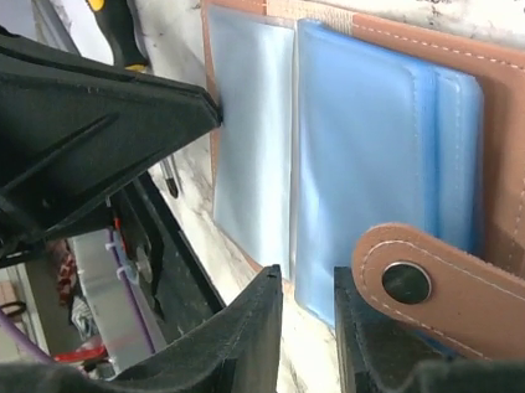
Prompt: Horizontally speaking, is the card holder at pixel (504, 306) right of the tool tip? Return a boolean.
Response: True

